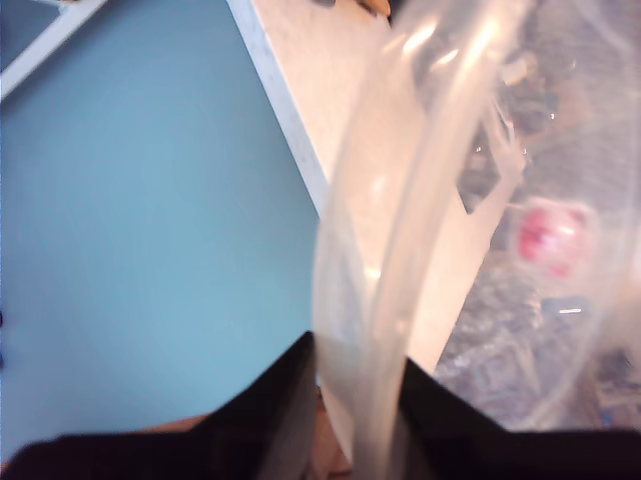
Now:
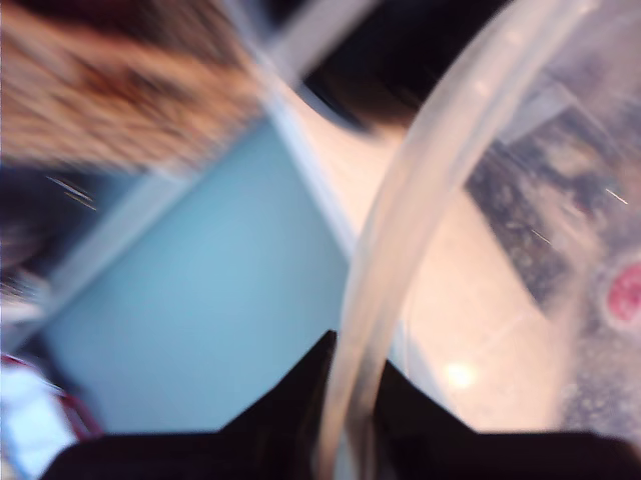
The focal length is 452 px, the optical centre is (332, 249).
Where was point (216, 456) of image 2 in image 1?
on the gripper
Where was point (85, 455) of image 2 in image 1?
on the gripper
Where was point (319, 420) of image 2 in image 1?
on the gripper
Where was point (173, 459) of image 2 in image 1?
on the gripper
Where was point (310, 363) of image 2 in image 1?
on the gripper
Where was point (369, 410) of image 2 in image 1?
on the gripper
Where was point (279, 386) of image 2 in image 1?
on the gripper
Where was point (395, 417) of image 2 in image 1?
on the gripper
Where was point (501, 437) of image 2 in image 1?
on the gripper
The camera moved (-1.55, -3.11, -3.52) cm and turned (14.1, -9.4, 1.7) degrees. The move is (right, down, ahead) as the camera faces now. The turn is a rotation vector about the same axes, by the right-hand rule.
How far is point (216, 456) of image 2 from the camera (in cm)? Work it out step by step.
Match in image 1: it moves with the camera, so can't triangulate
Estimated depth ≈ 5.5 cm
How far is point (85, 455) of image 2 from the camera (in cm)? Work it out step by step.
Match in image 1: it moves with the camera, so can't triangulate
Estimated depth ≈ 5.6 cm
